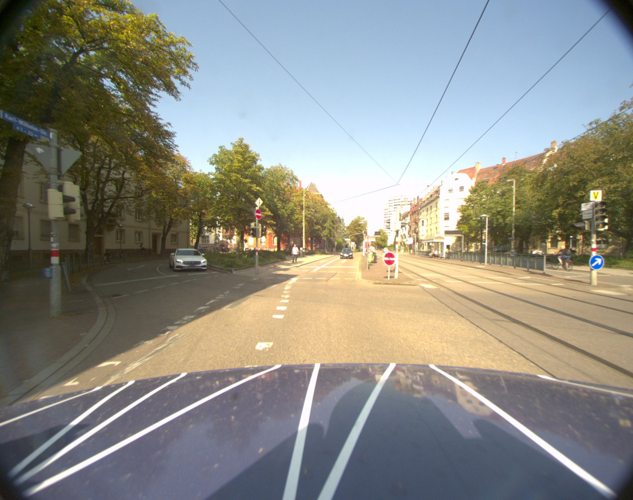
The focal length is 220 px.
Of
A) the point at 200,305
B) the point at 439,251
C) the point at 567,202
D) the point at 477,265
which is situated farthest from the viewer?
the point at 439,251

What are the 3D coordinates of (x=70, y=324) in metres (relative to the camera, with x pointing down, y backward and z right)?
(1.61, -5.00, -5.57)

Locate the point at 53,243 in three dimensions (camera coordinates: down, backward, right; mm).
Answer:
(-802, -18982, -22577)

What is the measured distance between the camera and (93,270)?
14.2 metres

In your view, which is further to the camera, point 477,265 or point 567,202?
point 567,202

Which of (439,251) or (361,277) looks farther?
(439,251)

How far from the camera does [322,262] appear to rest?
23.9 meters

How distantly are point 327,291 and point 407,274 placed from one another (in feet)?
22.6

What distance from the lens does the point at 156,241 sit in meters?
34.5

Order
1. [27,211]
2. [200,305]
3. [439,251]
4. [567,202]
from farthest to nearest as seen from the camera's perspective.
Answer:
1. [439,251]
2. [567,202]
3. [27,211]
4. [200,305]

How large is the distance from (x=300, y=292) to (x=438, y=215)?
6227 centimetres

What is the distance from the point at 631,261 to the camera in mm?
16803

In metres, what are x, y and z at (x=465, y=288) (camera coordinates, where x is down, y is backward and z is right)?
(1.42, -8.85, 5.87)

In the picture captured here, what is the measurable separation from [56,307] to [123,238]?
92.5 ft

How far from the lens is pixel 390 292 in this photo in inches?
300

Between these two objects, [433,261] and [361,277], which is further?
[433,261]

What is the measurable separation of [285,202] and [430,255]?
21.9m

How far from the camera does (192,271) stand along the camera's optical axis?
535 inches

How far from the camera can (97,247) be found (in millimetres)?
24493

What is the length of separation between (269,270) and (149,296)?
8.72 meters

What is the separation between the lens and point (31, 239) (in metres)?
16.9

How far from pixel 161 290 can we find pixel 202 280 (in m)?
2.21

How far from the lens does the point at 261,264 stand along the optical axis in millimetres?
17845
